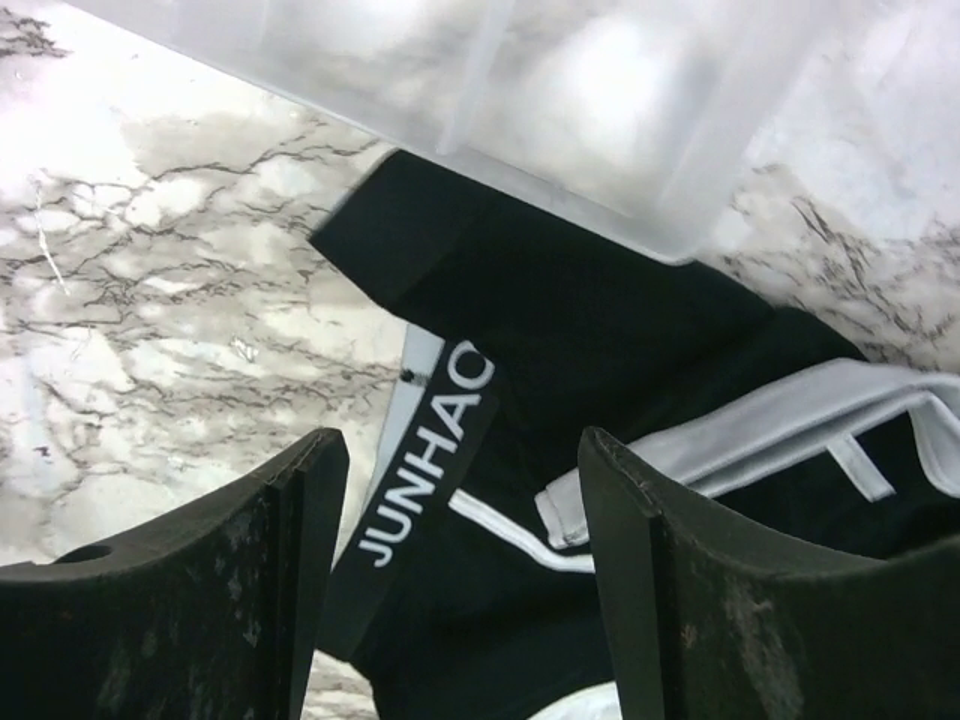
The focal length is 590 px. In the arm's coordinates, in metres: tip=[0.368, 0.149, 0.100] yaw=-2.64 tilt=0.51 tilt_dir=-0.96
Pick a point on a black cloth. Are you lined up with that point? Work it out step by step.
Black cloth: pixel (602, 336)
Spot straight below the gripper: (482, 341)
Offset right in the image ≈ 0.044 m
Offset up in the image ≈ 0.005 m
Image right, in the arm's axes = (cos(yaw), sin(yaw)) = (cos(-2.64), sin(-2.64)) = (-0.877, -0.481)
Image up, in the arm's axes = (-sin(yaw), cos(yaw)) = (0.481, -0.877)
Move = offset right * image right + offset up * image up = 0.044 * (-0.877, -0.481) + 0.005 * (0.481, -0.877) = (-0.036, -0.026) m
Goal = tip + move = (0.368, 0.149) + (-0.036, -0.026) = (0.332, 0.123) m
Distance to move = sqrt((-0.036)^2 + (-0.026)^2) = 0.044 m
Lined up (within 0.02 m)? 0.044 >= 0.02, so no
